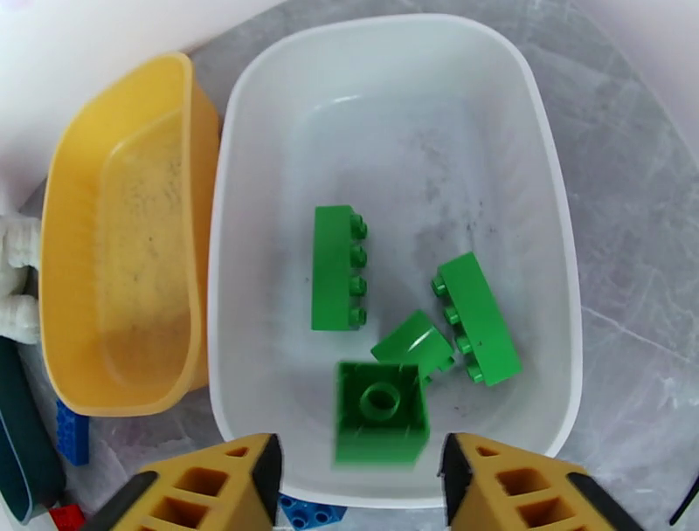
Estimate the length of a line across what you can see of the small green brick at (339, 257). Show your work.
True span: about 6.3 cm
Edges: (338, 330), (341, 205)
Span in the image = sqrt((341 - 338)^2 + (330 - 205)^2) = 125 px
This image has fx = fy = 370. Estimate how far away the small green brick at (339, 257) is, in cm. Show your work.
Depth = focal length * true span / span in the image = 370 * 6.3 / 125 = 18.6 cm
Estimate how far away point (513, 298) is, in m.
0.194
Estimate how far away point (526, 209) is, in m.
0.177
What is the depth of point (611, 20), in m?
0.228
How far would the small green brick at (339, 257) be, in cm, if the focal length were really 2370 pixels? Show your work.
Depth = focal length * true span / span in the image = 2370 * 6.3 / 125 = 119.4 cm
